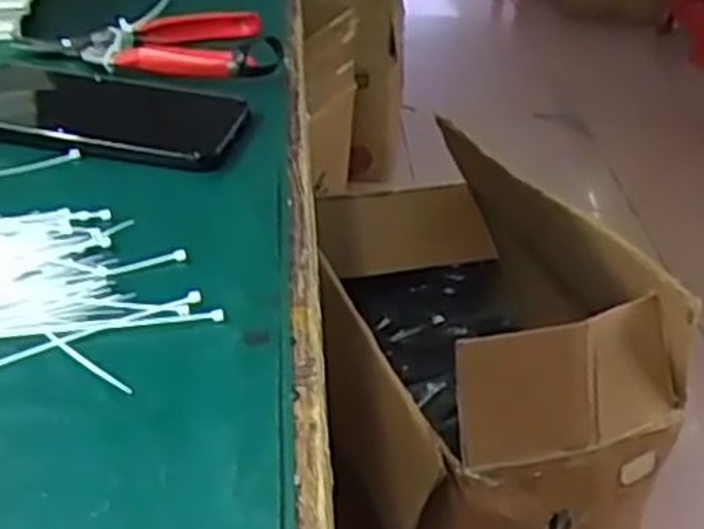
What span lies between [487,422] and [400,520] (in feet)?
0.546

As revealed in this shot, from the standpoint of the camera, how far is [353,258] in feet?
4.316

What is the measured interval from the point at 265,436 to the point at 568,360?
64.7 cm

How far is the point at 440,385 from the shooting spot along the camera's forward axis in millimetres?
1189

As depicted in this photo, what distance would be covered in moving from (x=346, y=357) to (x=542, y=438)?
230 mm

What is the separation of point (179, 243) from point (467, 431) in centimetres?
56.0

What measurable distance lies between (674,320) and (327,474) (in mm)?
773

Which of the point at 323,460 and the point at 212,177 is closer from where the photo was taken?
the point at 323,460

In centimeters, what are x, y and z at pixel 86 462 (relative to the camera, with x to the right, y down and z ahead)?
(-9.3, 6.9, 32.2)

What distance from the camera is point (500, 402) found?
36.20 inches

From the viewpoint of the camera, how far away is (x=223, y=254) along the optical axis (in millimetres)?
426

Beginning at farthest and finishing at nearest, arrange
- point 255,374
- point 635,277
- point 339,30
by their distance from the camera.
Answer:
point 339,30
point 635,277
point 255,374

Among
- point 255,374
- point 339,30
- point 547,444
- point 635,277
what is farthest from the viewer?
point 339,30

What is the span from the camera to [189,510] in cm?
30.5

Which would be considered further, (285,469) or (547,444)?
(547,444)

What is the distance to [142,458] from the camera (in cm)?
32.5

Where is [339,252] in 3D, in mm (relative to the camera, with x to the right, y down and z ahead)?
(-17, -17, 1299)

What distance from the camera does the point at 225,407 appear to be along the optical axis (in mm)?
345

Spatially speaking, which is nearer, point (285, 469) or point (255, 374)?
point (285, 469)

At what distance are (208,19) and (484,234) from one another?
0.831m

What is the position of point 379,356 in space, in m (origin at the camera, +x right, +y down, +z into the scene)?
(0.031, 0.104, 1.026)

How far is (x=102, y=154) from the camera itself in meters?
0.497

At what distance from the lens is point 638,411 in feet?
3.244
